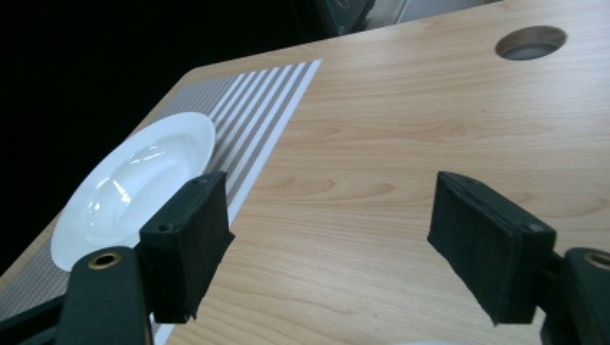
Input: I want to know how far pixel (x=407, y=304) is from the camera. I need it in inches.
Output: 7.0 in.
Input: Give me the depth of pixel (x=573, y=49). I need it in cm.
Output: 24.4 cm.
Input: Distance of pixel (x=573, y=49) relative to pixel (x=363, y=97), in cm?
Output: 17.0 cm.
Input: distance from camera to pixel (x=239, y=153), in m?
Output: 0.350 m.
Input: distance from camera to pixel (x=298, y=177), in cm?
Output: 28.5 cm.
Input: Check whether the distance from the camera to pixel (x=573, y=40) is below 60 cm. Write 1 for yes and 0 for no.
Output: 1
